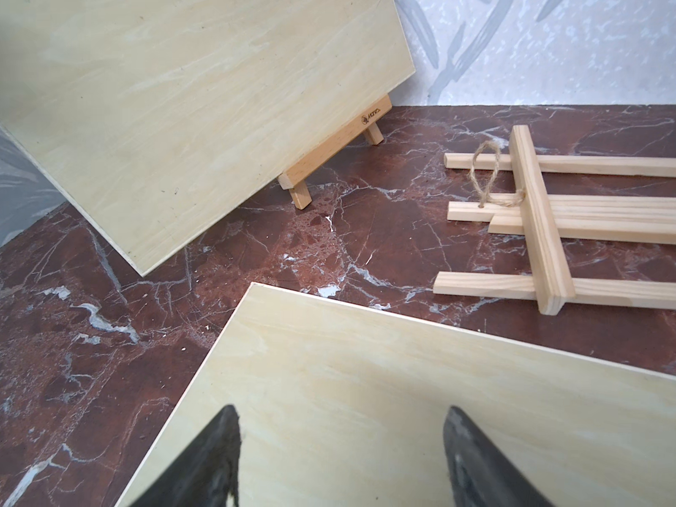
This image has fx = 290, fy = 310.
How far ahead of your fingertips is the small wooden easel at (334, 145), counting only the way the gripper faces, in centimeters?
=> around 30.4cm
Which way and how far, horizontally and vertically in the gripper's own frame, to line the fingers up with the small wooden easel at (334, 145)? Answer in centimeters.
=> left 0.7cm, up 4.4cm
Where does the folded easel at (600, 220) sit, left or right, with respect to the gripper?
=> right
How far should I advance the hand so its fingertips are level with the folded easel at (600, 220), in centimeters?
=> around 17.4cm
